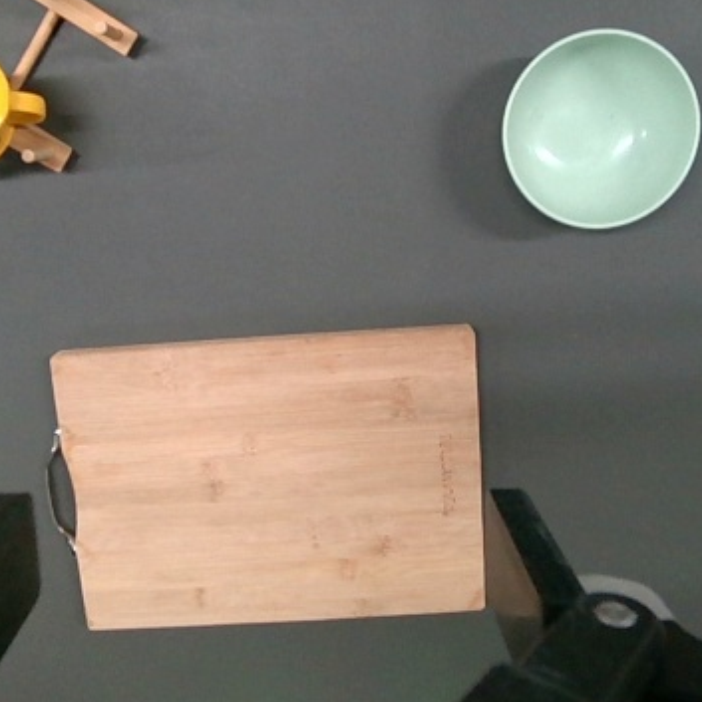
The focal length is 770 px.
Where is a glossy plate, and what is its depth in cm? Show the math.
Location: (599, 130)
Endpoints: (601, 30), (601, 227)
Size in the image = 227 - 30 = 197 px
Real size ≈ 13.6 cm
Distance from the camera = focal length × real size / size in the image = 770 × 13.6 / 197 = 53.2 cm
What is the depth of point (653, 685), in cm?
9.7
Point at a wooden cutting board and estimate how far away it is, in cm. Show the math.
Location: (263, 478)
Endpoints: (75, 491), (480, 467)
Size in the image = √((480 - 75)² + (491 - 467)²) = 406 px
Real size ≈ 32.5 cm
Distance from the camera = focal length × real size / size in the image = 770 × 32.5 / 406 = 61.6 cm
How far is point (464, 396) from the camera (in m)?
0.598
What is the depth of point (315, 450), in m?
0.608
